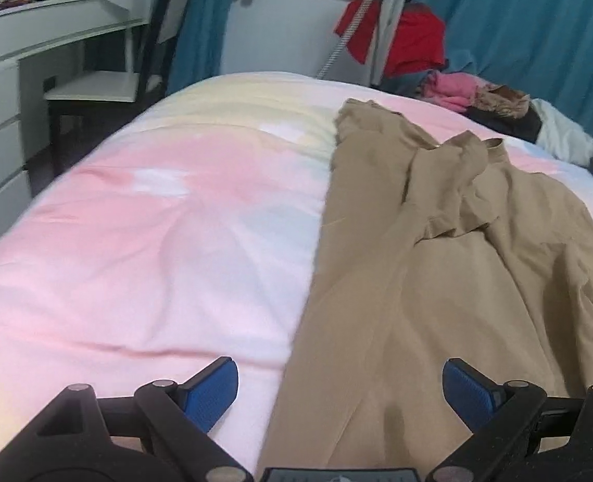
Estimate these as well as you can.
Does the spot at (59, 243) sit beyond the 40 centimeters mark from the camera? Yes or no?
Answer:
No
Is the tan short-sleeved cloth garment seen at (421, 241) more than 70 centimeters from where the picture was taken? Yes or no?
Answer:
No
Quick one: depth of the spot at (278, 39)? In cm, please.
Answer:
About 158.6 centimeters
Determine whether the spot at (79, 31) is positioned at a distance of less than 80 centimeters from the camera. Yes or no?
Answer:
No
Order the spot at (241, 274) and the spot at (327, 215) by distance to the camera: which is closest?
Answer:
The spot at (241, 274)
